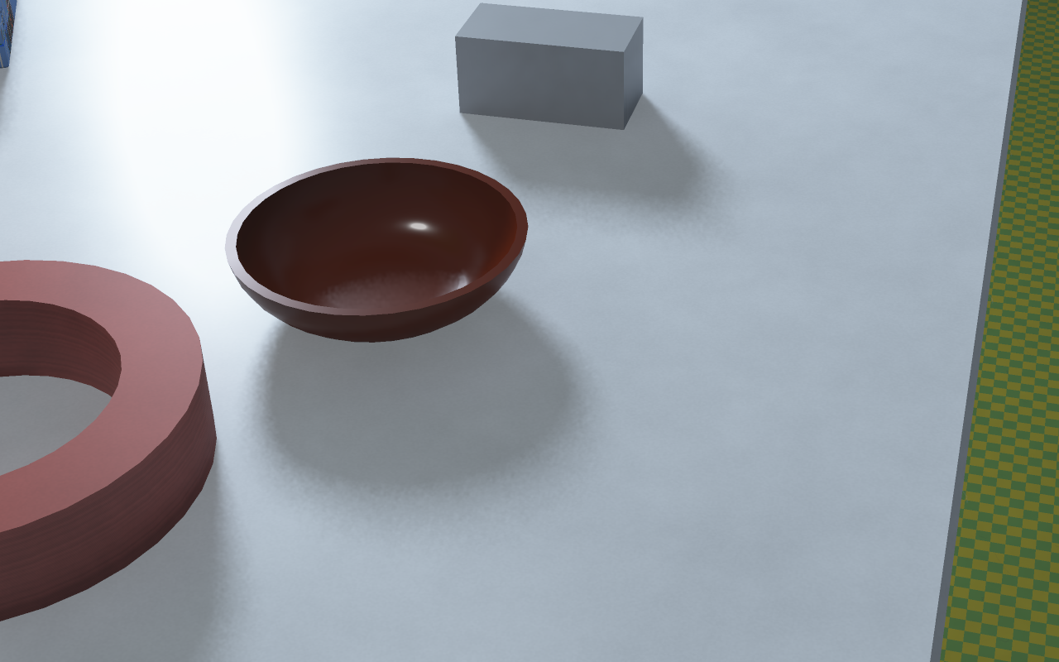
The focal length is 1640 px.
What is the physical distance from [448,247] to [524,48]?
0.305 ft

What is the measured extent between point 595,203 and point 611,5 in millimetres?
148

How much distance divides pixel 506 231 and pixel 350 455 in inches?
3.48

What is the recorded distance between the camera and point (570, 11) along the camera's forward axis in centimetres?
54.9

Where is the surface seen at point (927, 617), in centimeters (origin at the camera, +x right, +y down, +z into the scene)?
(8.5, 6.1, 35.1)

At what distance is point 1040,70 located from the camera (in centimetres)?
256.6

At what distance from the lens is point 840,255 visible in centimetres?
47.1

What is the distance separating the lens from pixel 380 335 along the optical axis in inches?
16.64

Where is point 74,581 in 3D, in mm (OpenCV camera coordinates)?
(-101, 56, 364)

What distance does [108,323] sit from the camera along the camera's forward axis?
411 mm

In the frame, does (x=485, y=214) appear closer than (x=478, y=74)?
Yes

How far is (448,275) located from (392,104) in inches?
4.65

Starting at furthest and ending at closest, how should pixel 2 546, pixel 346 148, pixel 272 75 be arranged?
pixel 272 75 > pixel 346 148 > pixel 2 546

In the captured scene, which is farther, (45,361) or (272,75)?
(272,75)

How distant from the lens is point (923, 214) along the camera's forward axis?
19.21 inches

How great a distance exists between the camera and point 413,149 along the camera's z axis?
20.95 inches

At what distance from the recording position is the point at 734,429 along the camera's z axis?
40.7 centimetres
